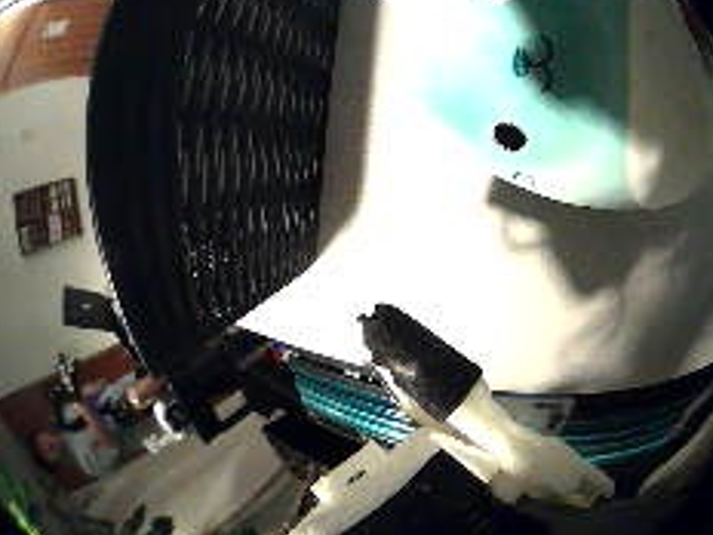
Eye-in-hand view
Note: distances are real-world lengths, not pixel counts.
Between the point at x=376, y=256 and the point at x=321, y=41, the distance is 0.152 m.
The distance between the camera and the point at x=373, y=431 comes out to 0.306 m.
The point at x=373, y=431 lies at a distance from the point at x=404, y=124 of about 0.378 m.
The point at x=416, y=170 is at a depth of 0.130 m.
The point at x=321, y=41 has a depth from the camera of 0.105 m.
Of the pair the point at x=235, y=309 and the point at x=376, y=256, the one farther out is the point at x=376, y=256.
